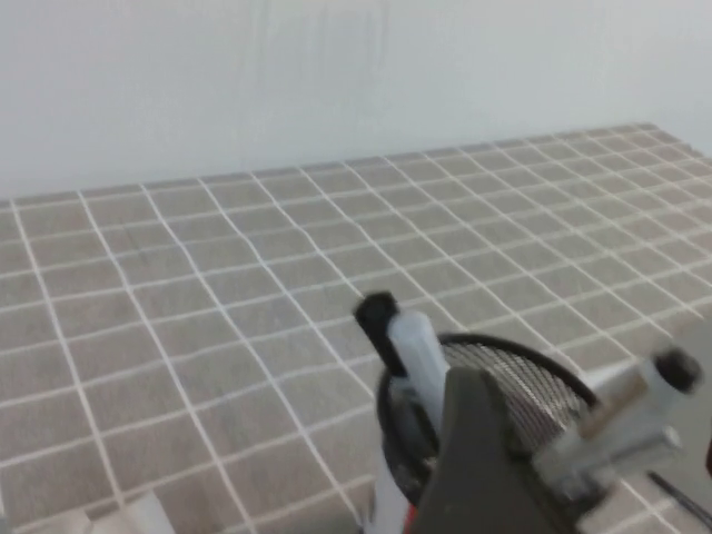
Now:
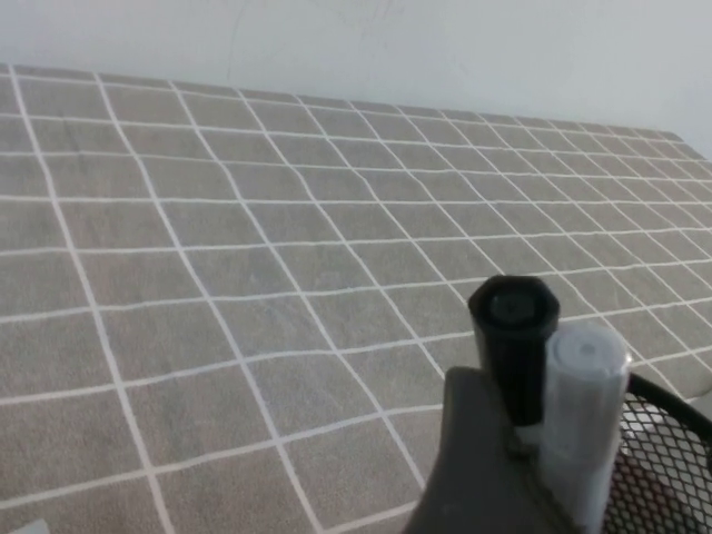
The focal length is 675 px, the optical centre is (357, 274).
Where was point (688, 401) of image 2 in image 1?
[634, 356]
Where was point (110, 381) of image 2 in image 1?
[184, 407]
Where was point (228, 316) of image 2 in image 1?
[260, 350]
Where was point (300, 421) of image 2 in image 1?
[319, 415]
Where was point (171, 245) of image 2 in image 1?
[214, 306]
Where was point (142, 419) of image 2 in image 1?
[208, 429]
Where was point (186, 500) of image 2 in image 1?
[243, 476]
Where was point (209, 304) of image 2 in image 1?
[246, 344]
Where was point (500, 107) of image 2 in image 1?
[476, 137]
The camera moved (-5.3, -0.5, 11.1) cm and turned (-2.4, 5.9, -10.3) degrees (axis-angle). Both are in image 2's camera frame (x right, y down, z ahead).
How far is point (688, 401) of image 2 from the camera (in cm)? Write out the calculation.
In image 1: (634, 356)
Lens distortion: small
With the camera's turn undone = (634, 356) rotated by (2.4, -5.9, 10.3) degrees = (539, 365)
Shift in x = 539 − 688 = -149 px
Pixels from centre = 539 − 357 = 182 px
Depth = (focal length × move right − pixels from centre × move ahead) / shift = (675 × (-5.3) − 182 × 11.1) / (-149) = (-3577.5 − 2020.2) / (-149) = -5597.7 / (-149) = 37.6 cm
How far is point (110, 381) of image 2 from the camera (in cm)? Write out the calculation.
In image 1: (184, 407)
Lens distortion: small
With the camera's turn undone = (184, 407) rotated by (2.4, -5.9, 10.3) degrees = (90, 342)
Shift in y = 342 − 381 = -39 px
Pixels from centre = 342 − 274 = 68 px
Depth = (focal length × move down − pixels from centre × move ahead) / shift = (675 × (-0.5) − 68 × 11.1) / (-39) = (-337.5 − 754.8) / (-39) = -1092.3 / (-39) = 28.0 cm
